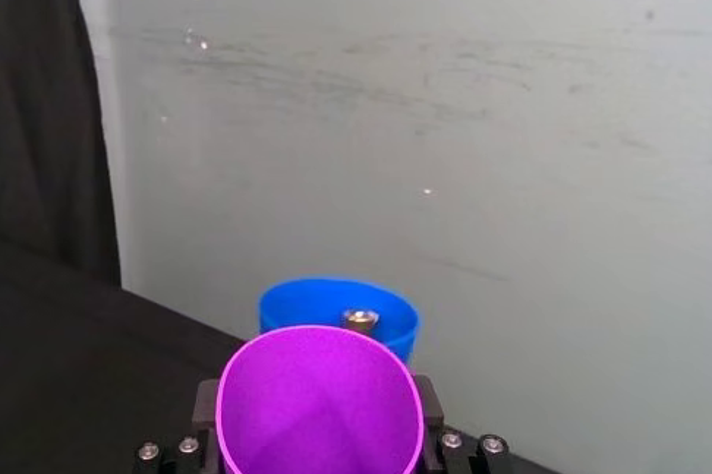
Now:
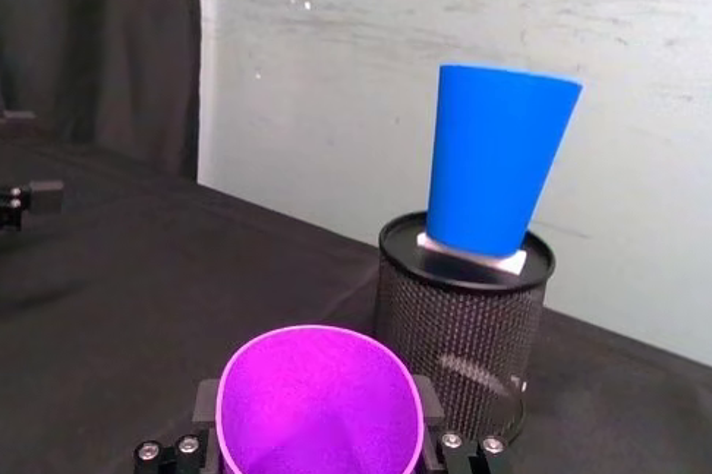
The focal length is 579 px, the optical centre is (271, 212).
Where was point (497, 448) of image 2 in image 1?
on the gripper
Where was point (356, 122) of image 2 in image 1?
[268, 166]
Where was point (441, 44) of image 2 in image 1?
[345, 88]
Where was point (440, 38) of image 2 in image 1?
[343, 82]
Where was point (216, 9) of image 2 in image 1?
[111, 48]
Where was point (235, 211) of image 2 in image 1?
[126, 316]
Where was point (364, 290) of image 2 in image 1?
hidden
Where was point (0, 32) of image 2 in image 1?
out of view
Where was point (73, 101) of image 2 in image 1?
out of view
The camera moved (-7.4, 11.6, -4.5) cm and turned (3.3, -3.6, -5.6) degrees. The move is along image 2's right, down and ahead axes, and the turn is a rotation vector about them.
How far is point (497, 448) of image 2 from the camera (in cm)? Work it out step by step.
Match in image 1: it moves with the camera, so can't triangulate
Depth by eye ≈ 13.6 cm
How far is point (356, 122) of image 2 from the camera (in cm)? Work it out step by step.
Match in image 1: (268, 166)
Lens distortion: small
Without the rotation = (268, 166) rotated by (-3.3, 3.6, 5.6) degrees = (307, 201)
Parallax in y = 201 - 122 = 79 px
Pixels from centre = 201 - 212 = -11 px
Depth = (focal length × move down - pixels from centre × move ahead) / parallax = (579 × 11.6 - (-11) × (-4.5)) / 79 = (6716.4 - 49.5) / 79 = 6666.9 / 79 = 84.4 cm
